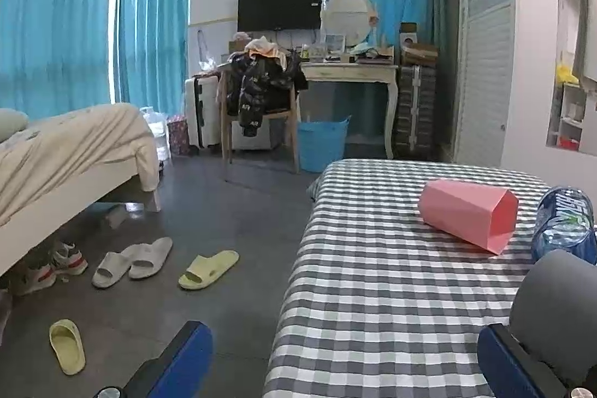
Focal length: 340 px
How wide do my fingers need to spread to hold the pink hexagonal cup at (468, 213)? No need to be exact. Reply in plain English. I'd say 6 centimeters.
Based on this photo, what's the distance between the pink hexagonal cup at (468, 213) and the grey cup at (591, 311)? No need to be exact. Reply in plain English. About 17 centimeters.
